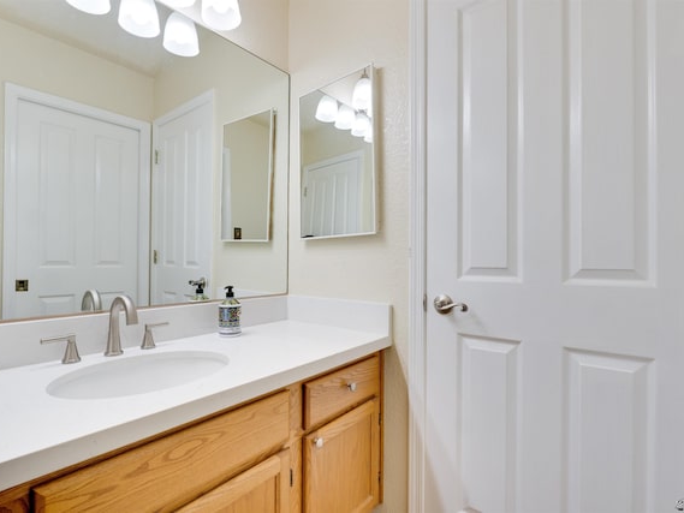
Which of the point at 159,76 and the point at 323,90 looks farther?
the point at 323,90

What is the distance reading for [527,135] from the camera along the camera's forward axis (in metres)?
1.05

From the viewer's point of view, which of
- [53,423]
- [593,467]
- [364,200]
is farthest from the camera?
[364,200]

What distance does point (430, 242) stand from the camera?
4.01 feet

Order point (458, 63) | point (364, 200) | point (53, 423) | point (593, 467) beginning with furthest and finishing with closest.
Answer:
point (364, 200), point (458, 63), point (593, 467), point (53, 423)

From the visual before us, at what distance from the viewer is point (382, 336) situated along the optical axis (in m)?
1.28

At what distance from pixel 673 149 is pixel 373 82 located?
3.01ft

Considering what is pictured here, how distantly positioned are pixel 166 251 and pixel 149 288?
14 cm

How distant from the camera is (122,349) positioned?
1.03 m

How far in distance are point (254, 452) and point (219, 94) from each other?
1296 millimetres

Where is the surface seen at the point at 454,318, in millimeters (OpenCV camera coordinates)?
(367, 204, 1172)

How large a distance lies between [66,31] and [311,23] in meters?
0.98

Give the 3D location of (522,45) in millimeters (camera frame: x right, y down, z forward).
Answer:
(523, -616, 1053)

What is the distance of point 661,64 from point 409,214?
2.38 ft

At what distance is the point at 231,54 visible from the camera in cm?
145

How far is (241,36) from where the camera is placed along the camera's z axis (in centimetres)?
150

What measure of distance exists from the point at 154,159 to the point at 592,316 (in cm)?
142

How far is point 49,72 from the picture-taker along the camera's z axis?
97 cm

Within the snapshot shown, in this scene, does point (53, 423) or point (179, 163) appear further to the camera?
point (179, 163)

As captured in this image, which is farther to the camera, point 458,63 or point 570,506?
point 458,63

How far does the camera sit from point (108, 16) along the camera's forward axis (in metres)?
1.10

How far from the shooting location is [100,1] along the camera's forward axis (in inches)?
42.4

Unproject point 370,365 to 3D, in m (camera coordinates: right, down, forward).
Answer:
(0.10, 0.39, 1.26)
